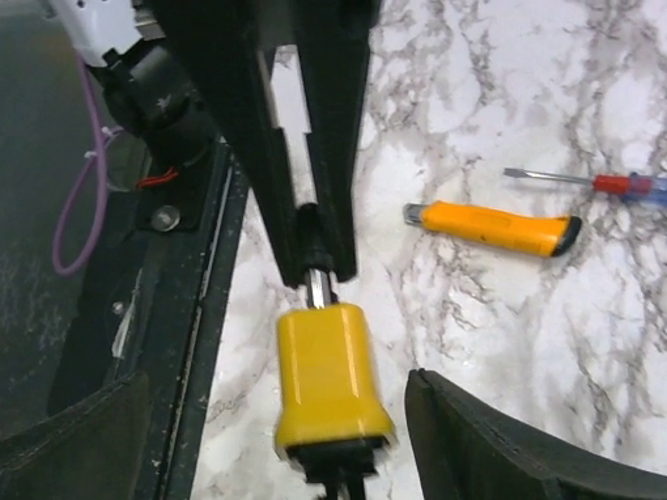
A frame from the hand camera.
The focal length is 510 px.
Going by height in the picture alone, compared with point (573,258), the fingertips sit lower.
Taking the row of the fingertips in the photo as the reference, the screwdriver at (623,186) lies above it.
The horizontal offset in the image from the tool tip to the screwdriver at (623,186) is 27.4 centimeters to the right.
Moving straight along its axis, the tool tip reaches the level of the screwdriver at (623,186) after 27.0 centimeters.
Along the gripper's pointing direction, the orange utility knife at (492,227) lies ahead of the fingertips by 24.9 centimeters.
